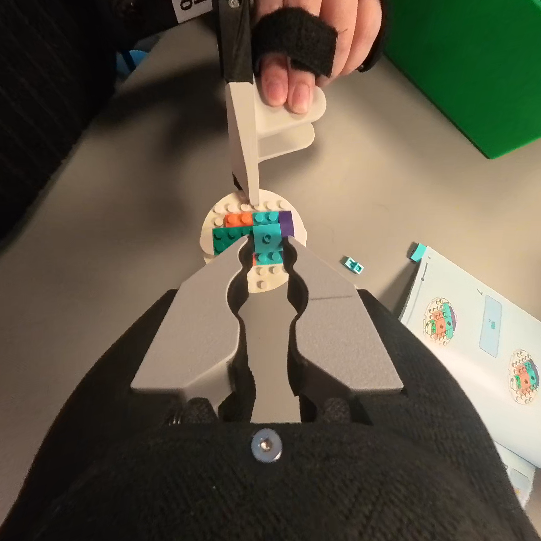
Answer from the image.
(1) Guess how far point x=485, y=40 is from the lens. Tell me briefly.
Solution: The camera is 7.7 in from point x=485, y=40.
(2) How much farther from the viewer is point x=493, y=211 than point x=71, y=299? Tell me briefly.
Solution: Roughly 1.8 in.
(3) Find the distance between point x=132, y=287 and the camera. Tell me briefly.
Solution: About 8.7 in.
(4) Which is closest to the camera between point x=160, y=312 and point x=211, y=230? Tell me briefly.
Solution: Point x=160, y=312.
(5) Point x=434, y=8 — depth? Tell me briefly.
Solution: The depth is 8.1 in.
